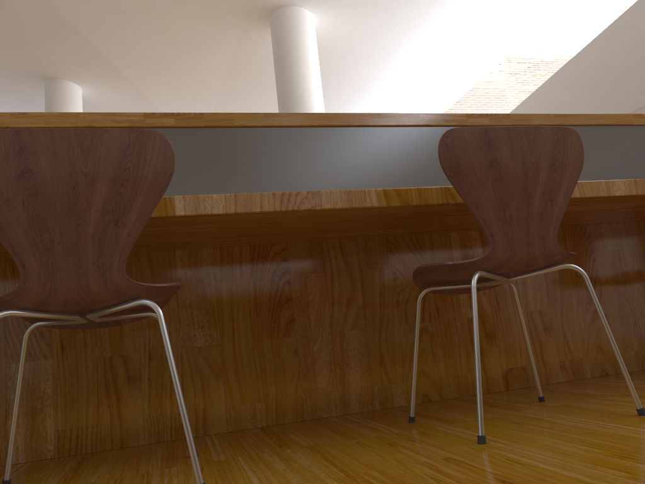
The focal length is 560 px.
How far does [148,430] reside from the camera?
1.60m

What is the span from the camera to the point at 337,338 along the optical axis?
1.79 metres

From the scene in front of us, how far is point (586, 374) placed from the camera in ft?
6.56

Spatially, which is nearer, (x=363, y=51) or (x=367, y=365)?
(x=367, y=365)

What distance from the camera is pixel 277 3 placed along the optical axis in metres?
5.13

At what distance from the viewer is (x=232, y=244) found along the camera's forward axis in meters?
1.72

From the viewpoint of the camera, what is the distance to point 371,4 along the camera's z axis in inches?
202

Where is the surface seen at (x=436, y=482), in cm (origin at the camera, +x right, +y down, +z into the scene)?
(18, 39, 90)

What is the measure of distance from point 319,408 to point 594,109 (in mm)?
3286

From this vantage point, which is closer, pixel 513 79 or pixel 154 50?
pixel 513 79

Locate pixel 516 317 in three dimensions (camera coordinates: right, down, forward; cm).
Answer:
(68, 27, 197)

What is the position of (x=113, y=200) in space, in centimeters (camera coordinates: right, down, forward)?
(-40, -8, 106)

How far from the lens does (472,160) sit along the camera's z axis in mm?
1271

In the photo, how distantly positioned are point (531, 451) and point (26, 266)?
3.25 ft

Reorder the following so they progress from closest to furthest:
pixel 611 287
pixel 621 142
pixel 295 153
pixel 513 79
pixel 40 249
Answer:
pixel 40 249, pixel 295 153, pixel 611 287, pixel 621 142, pixel 513 79

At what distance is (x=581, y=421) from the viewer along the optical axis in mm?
1256

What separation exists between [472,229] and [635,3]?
265cm

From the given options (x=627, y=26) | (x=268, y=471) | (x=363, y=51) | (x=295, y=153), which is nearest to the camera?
(x=268, y=471)

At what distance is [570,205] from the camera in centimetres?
169

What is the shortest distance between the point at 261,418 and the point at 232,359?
20cm

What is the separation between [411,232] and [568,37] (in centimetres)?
333

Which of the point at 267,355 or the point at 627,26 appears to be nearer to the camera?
the point at 267,355

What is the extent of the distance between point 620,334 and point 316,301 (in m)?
1.16
